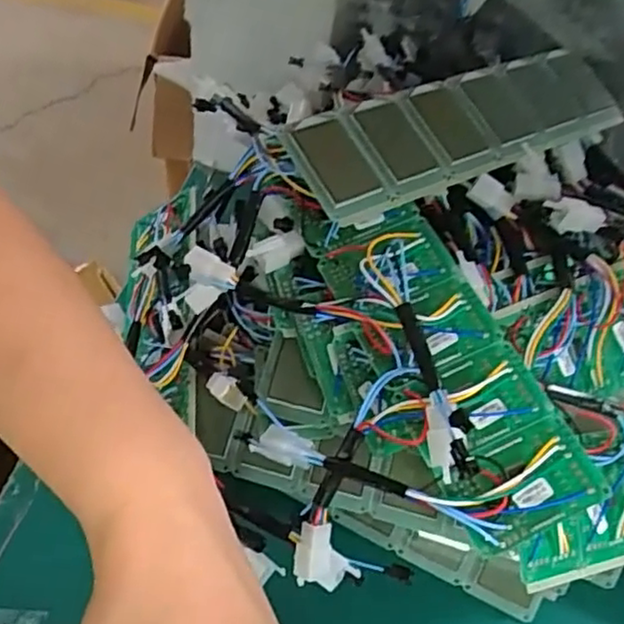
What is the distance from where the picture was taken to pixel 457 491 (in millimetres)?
344

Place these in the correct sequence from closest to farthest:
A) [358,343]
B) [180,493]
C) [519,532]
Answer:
1. [180,493]
2. [519,532]
3. [358,343]

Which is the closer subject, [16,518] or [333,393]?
[333,393]

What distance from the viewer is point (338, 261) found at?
16.42 inches

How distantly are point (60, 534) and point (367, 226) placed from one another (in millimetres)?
288

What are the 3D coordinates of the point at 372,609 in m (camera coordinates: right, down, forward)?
(0.038, 0.191, 0.427)

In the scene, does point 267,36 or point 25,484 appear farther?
point 267,36

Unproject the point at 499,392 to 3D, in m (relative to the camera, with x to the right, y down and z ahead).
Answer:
(0.103, 0.044, 0.367)

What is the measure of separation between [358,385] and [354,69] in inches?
12.25

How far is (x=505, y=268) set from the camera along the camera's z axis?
448mm

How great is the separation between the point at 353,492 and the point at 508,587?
12.1 centimetres

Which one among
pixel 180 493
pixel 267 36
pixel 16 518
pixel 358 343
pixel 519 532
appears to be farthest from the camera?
pixel 267 36

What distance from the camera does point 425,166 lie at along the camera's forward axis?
0.45 metres

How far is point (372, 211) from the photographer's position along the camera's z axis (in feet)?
1.39

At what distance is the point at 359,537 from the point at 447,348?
16.7 cm

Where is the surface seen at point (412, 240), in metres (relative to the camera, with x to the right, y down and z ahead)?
(0.063, -0.045, 0.420)

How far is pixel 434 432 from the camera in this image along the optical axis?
1.102ft

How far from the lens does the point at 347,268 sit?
1.351 ft

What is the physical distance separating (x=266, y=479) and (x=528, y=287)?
21.9 centimetres

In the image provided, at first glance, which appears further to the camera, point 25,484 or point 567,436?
point 25,484

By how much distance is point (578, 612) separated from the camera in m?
0.45

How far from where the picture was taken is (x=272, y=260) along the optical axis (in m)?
0.42

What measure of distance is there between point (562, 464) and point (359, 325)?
13.2 cm
